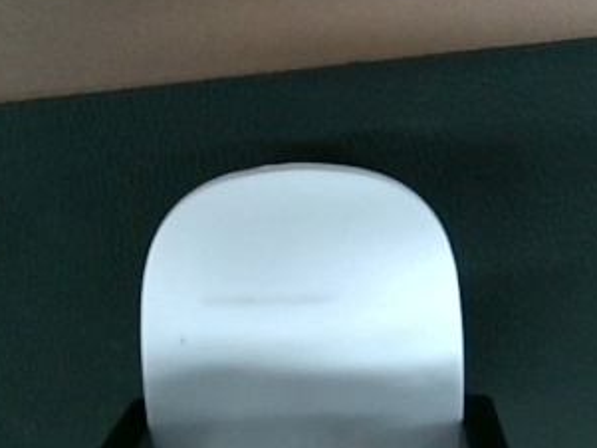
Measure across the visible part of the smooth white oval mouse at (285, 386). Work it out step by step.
True size ≈ 6.1 cm
Endpoints: (143, 386), (463, 386)
Size in the image = 463 - 143 = 320 px
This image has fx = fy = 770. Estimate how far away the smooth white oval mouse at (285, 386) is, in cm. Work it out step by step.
Depth = focal length × true size / size in the image = 770 × 6.1 / 320 = 14.7 cm
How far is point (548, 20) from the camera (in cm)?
14.8
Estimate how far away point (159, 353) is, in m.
0.143
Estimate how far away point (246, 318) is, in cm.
14.2
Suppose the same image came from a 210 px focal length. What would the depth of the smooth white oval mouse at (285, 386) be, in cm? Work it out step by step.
Depth = focal length × true size / size in the image = 210 × 6.1 / 320 = 4.0 cm
